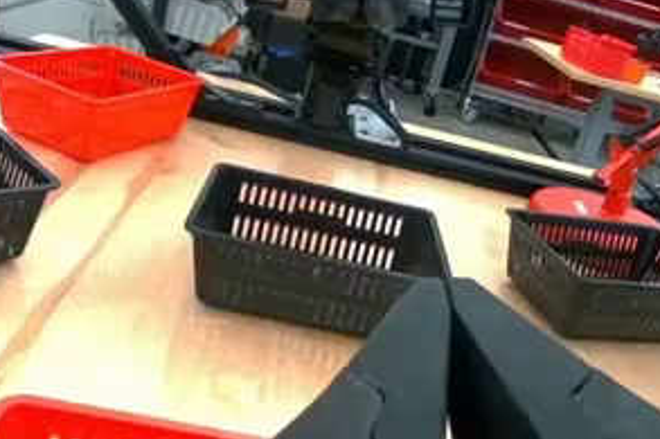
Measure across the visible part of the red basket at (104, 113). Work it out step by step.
True size ~ 15.6 cm
Edges: (0, 112), (195, 94)
Apparent size = sqrt((195 - 0)**2 + (112 - 94)**2) = 196 px
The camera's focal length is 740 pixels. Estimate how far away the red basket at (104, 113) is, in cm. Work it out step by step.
Depth = focal length * true size / apparent size = 740 * 15.6 / 196 = 58.9 cm
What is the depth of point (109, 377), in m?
0.349
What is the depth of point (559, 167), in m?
0.852
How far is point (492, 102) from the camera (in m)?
4.269
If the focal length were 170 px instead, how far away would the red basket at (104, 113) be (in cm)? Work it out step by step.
Depth = focal length * true size / apparent size = 170 * 15.6 / 196 = 13.5 cm
